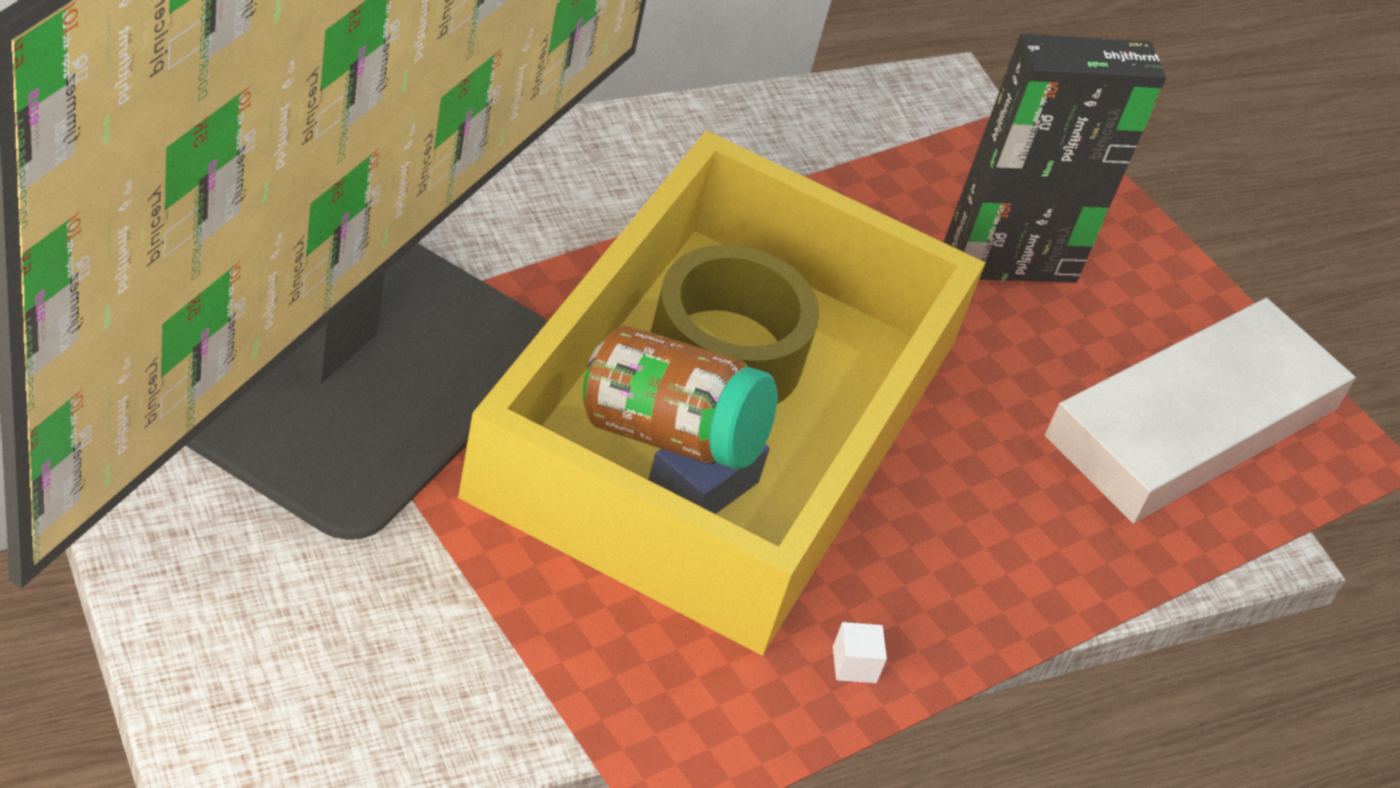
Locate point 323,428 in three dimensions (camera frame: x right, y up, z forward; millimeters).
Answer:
(-220, -20, 1328)

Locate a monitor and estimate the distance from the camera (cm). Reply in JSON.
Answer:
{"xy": [260, 242], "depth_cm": 116.1}

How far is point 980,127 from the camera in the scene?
1.646 metres

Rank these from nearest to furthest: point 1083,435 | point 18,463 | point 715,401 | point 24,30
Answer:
1. point 24,30
2. point 18,463
3. point 715,401
4. point 1083,435

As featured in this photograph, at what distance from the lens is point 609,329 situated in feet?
4.647

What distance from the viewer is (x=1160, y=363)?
1466 mm

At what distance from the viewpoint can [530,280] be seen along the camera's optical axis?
1455 mm

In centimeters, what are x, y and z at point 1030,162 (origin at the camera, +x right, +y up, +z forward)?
(21.2, 14.8, 145.8)

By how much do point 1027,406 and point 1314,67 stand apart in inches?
62.78

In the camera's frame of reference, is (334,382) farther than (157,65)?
Yes

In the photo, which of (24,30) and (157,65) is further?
(157,65)

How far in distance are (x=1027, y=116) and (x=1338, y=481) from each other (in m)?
0.313

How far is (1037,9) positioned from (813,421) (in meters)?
1.573

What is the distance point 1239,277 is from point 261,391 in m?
1.530

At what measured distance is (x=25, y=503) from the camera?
1087 mm

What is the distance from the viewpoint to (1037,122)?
1.432 metres

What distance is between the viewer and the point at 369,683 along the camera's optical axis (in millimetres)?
1229

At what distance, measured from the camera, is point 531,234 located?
148.6cm
